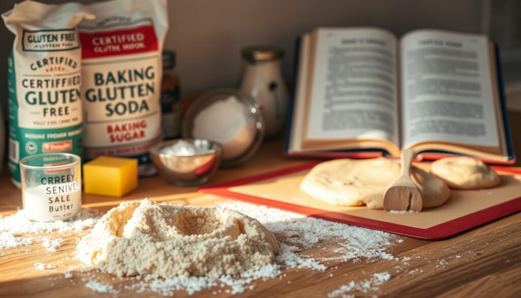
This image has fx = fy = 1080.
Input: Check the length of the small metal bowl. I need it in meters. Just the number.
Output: 0.10
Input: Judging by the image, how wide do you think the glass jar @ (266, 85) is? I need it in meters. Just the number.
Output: 0.07
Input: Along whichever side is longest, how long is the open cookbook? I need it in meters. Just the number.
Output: 0.34
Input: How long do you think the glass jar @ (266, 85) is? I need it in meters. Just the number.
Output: 0.15
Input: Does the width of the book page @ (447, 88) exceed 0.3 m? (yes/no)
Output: No
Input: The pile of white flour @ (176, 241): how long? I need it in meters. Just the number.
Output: 0.23
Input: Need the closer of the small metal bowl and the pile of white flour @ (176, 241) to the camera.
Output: pile of white flour
